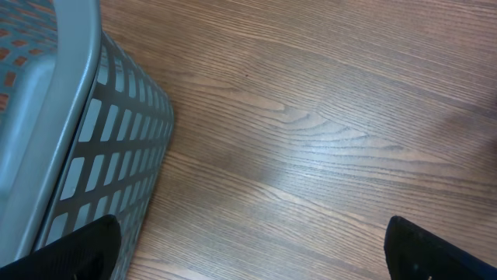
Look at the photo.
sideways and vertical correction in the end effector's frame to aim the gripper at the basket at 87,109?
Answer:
It's 89 mm to the left and 27 mm up in the gripper's frame.
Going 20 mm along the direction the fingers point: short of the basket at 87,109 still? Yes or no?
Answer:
Yes.
